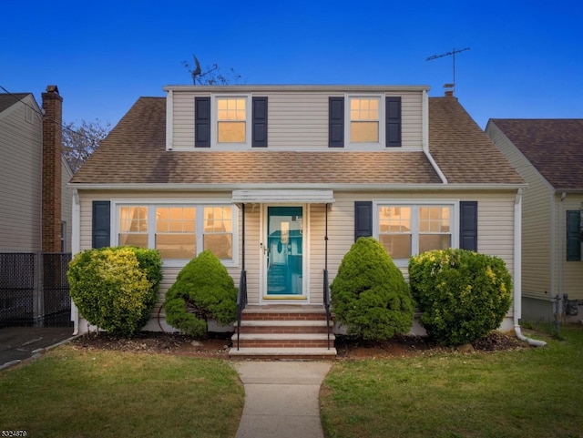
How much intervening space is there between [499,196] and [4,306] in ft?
39.6

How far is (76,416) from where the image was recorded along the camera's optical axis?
491cm

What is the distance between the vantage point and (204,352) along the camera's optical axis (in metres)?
8.14

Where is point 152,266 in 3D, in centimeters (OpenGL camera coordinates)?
(-266, -91, -888)

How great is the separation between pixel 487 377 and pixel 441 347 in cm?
185

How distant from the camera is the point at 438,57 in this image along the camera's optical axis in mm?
13977

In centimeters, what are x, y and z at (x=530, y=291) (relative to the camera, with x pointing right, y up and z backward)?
(718, -219, -1391)

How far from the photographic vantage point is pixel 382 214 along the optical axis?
9586 mm

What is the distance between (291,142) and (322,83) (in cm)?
160

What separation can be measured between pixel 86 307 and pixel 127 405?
12.0ft

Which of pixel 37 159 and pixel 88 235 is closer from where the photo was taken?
pixel 88 235

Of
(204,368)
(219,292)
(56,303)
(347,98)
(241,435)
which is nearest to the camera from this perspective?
(241,435)

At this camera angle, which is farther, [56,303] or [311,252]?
[56,303]

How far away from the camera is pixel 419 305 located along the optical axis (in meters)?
8.56

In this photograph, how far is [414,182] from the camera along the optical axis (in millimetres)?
9438

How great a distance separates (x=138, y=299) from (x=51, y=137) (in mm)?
8080

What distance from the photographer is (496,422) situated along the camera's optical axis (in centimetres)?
484

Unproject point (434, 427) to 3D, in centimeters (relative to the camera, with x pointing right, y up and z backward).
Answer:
(145, -212, -471)

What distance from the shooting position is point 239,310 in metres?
8.14

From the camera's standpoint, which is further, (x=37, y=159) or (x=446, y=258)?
(x=37, y=159)

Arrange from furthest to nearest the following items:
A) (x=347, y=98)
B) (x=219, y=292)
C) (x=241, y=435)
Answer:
(x=347, y=98), (x=219, y=292), (x=241, y=435)

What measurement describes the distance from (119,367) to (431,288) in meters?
5.29

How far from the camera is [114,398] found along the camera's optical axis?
552 centimetres
